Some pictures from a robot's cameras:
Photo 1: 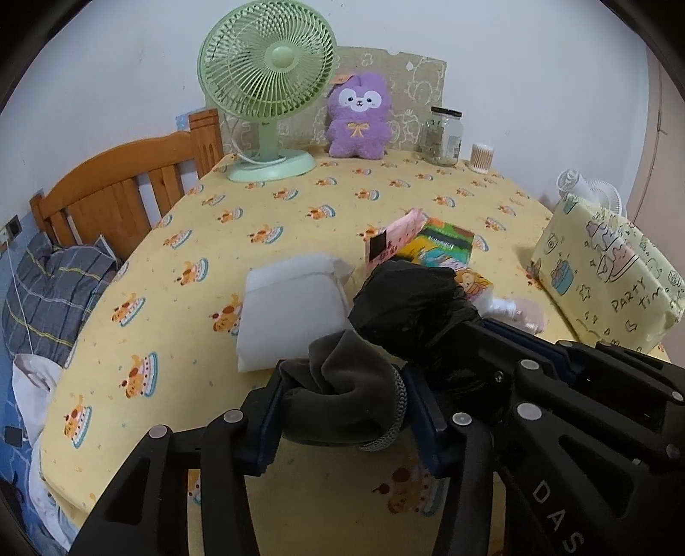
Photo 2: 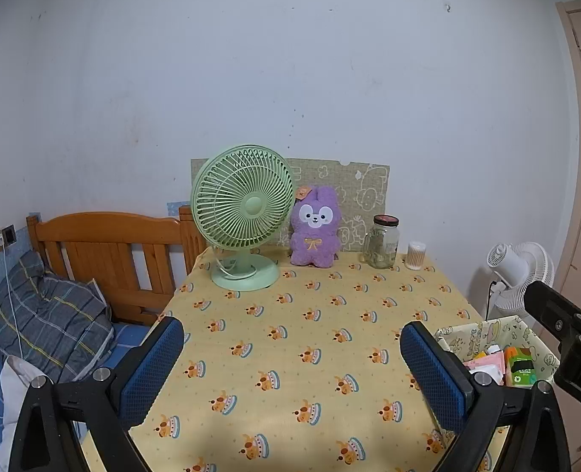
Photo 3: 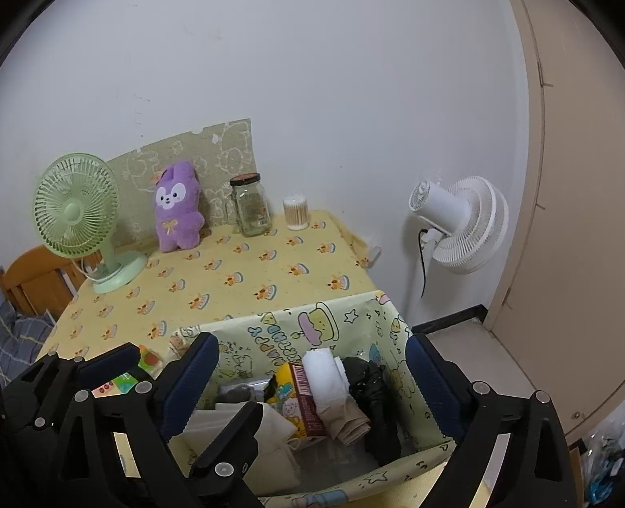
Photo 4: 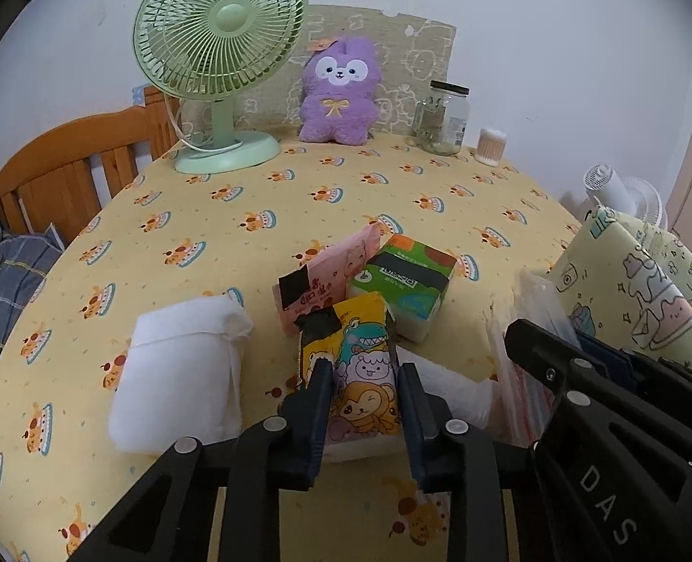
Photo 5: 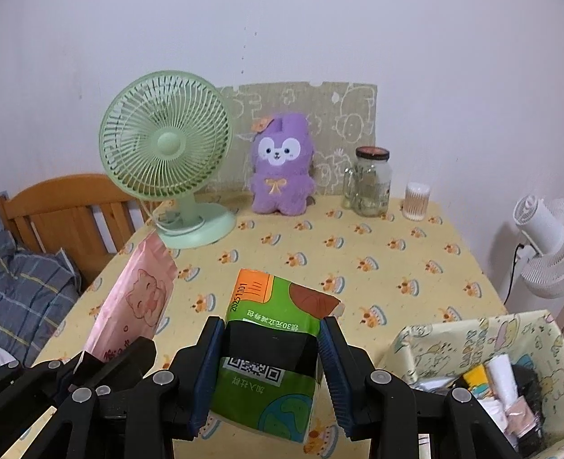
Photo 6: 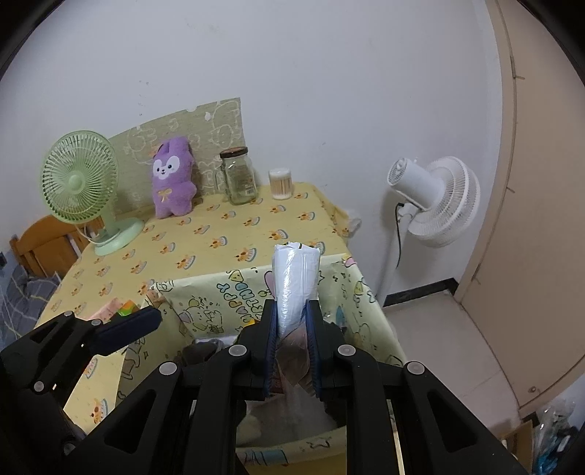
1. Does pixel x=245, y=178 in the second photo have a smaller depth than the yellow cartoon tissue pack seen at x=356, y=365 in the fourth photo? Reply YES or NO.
NO.
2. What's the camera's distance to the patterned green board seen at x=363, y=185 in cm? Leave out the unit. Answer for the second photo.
74.7
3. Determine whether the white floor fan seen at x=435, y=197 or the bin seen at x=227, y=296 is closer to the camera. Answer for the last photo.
bin
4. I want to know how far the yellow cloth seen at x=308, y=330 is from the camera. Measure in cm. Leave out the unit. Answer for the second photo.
46.2
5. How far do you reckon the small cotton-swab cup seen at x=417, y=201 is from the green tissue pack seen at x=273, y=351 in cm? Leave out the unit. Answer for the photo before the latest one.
54.1
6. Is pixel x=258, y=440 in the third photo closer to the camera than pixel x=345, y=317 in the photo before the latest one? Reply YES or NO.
YES.
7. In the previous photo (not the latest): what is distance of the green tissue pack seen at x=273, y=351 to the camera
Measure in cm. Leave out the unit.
10.2
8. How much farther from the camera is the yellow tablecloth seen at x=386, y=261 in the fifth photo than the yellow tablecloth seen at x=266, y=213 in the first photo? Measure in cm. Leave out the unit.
13.7
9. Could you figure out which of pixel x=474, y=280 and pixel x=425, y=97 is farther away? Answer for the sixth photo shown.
pixel x=474, y=280
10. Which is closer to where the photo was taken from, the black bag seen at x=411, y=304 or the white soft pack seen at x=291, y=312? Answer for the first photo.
black bag
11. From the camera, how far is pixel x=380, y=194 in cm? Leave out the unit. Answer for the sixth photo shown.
72.1
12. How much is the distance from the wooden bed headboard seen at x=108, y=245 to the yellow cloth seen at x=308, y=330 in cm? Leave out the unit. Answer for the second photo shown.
78.5
